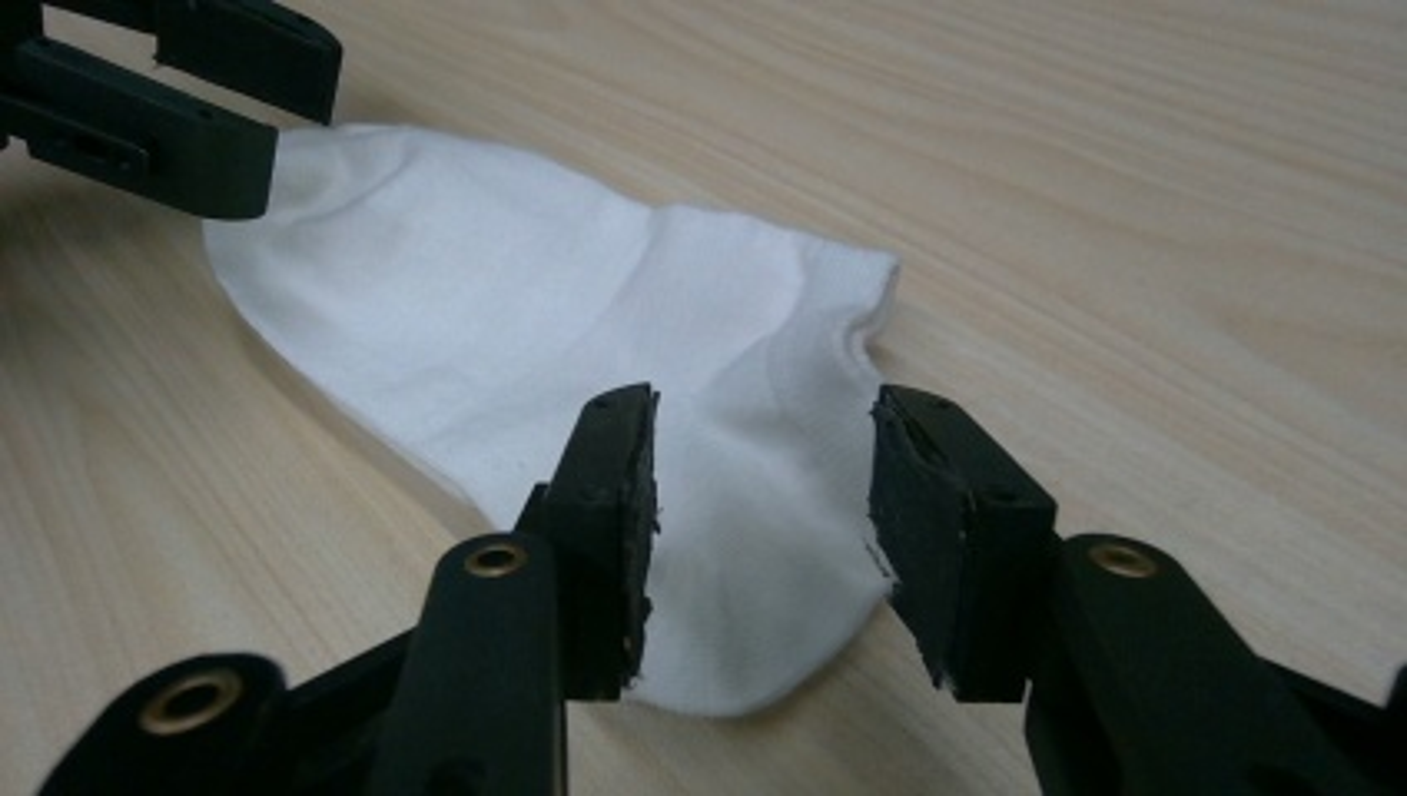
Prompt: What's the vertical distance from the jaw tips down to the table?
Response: 2.8 centimeters

